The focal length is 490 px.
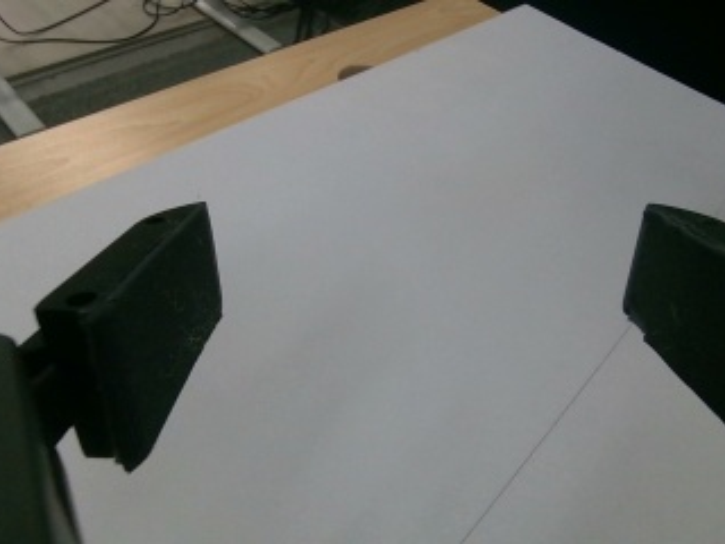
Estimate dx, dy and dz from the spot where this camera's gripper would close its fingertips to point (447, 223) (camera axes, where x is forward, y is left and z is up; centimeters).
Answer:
(22.1, -4.6, 2.8)

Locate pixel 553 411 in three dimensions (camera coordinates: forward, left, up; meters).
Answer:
(0.250, -0.100, -0.073)

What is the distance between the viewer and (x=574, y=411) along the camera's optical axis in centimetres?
25.1

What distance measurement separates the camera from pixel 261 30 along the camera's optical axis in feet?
6.266

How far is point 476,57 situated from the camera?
48.3cm

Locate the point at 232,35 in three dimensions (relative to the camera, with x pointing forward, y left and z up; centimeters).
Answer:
(188.1, 48.9, 89.4)

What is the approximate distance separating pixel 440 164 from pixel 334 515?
0.253 metres

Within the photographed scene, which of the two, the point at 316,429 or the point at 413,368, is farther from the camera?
the point at 413,368

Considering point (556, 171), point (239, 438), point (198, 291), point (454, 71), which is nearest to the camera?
point (198, 291)

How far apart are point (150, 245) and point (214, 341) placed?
0.626 feet

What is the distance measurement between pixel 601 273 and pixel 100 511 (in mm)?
301

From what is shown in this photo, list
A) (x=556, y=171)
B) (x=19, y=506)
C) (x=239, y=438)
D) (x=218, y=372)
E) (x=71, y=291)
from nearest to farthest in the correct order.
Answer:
(x=19, y=506)
(x=71, y=291)
(x=239, y=438)
(x=218, y=372)
(x=556, y=171)

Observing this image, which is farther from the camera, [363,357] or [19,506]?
[363,357]

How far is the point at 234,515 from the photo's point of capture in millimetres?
211

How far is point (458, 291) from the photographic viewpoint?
29.3 cm

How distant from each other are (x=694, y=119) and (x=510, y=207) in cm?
25.9

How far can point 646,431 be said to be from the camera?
0.246 meters

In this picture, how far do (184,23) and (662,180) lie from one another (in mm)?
1978

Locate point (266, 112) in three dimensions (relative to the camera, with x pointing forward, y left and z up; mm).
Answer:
(431, 83, 138)

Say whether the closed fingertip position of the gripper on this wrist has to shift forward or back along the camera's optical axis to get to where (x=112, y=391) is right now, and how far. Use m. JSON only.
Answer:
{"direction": "back", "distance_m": 0.038}

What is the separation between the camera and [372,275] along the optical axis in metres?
0.297

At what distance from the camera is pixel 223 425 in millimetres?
235

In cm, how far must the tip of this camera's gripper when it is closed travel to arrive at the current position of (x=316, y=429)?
15.4

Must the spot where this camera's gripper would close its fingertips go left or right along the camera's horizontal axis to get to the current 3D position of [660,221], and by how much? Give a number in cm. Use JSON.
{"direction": "right", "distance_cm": 4.3}

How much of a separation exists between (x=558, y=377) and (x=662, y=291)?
0.626 ft

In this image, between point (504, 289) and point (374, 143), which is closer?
point (504, 289)

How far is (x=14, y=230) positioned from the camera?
0.983 feet
